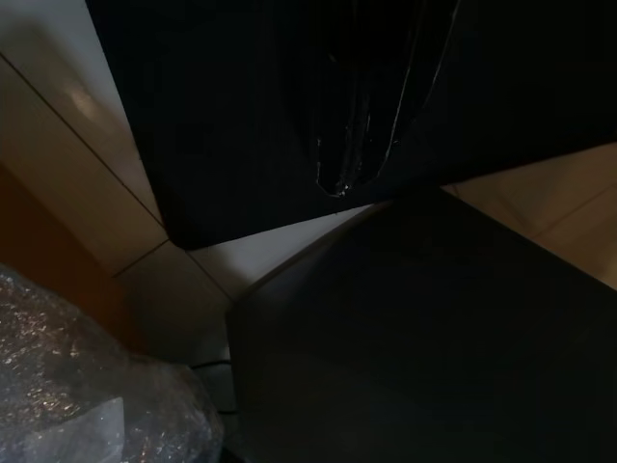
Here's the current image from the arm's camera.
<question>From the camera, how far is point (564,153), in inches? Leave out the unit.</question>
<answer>39.4</answer>
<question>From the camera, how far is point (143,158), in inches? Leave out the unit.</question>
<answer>27.0</answer>
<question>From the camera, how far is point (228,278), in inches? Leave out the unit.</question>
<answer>34.0</answer>
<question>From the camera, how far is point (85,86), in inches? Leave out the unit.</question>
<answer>24.0</answer>
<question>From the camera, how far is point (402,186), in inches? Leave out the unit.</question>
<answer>35.2</answer>
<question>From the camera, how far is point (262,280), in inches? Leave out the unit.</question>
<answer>34.9</answer>
